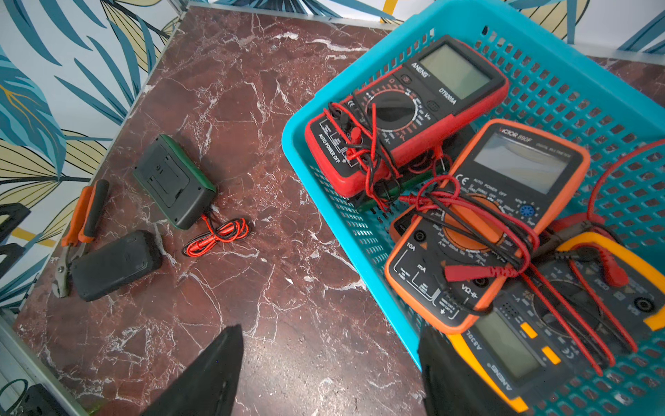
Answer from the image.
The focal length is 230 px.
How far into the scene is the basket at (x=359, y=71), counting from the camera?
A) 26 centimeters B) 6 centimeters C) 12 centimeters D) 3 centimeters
A
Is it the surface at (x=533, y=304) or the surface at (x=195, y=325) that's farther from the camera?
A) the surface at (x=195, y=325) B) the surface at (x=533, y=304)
A
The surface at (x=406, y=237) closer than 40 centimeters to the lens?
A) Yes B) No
A
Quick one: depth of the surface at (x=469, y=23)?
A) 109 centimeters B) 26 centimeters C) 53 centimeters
B
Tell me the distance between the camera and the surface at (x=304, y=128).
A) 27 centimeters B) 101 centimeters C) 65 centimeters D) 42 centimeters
A
